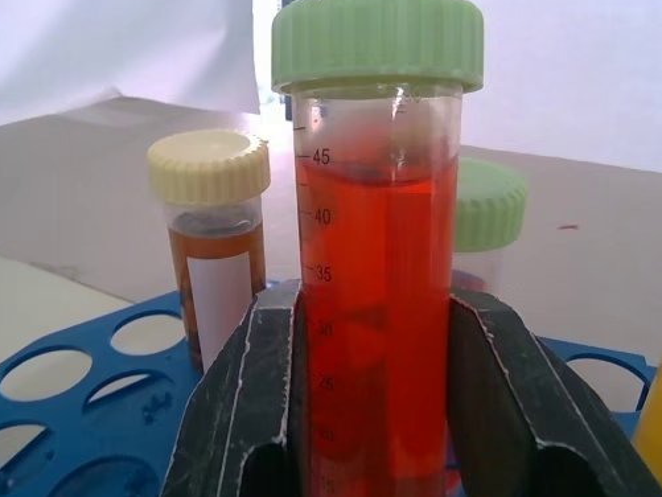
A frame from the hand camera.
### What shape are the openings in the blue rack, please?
They are round.

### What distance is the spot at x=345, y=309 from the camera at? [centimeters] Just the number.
8.0

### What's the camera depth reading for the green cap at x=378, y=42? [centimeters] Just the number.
6.8

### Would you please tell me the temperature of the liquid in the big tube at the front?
Sorry, the photo can't show that.

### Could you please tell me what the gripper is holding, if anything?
The gripper is holding a clear capped tube with red liquid inside.

